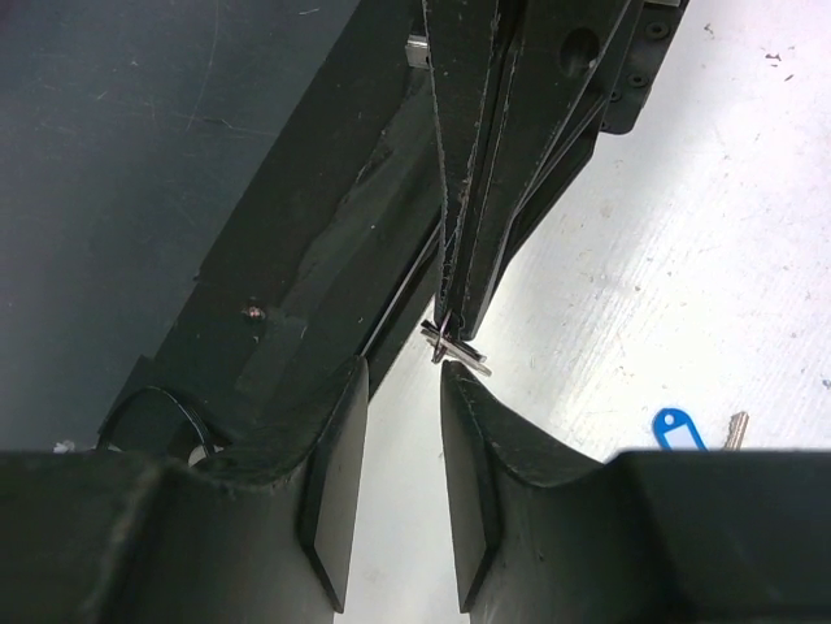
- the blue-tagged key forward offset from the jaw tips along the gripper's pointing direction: 56 millimetres
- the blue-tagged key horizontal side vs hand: Right
